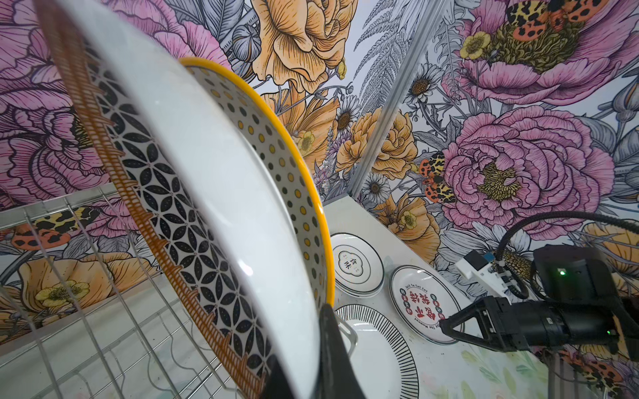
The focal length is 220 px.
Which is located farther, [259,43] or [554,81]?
[554,81]

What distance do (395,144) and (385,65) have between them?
0.256 meters

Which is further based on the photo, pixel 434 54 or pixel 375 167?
pixel 375 167

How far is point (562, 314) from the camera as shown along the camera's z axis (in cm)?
32.3

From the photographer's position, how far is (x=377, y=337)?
1.662 feet

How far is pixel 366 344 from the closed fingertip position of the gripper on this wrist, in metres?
0.499

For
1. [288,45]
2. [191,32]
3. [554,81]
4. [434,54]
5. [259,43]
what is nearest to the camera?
[191,32]

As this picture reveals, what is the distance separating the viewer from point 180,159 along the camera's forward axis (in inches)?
2.07

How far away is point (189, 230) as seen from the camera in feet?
0.611

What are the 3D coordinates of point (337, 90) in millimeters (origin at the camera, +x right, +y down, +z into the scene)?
(66, -242, 567)

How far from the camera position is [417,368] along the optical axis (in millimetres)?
491

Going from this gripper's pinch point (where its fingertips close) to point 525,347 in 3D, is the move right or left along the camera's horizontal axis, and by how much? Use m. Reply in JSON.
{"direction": "right", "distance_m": 0.299}

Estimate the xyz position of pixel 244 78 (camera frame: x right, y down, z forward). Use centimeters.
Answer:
(-11.6, -18.6, 39.2)

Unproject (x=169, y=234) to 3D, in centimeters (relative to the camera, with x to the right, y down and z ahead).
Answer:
(-11.9, 3.3, 19.0)

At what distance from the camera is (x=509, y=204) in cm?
61.2

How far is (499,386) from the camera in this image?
51.0 centimetres

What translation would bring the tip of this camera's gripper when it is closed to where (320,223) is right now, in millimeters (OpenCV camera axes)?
(5, -37, 11)

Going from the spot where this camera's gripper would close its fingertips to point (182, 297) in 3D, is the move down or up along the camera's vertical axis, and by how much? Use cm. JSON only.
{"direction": "down", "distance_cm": 3.2}

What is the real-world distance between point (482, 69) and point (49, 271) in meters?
0.980

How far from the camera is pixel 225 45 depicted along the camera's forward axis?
343 millimetres

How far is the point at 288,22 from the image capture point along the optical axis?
389 mm

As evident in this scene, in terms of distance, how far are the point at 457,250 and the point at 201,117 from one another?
86.7 cm

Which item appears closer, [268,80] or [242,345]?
[242,345]

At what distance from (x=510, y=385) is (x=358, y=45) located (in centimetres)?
81.7

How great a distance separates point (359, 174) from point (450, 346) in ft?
1.888

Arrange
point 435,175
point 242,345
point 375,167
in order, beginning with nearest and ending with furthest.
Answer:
point 242,345, point 435,175, point 375,167

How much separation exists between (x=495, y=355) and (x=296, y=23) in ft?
2.751
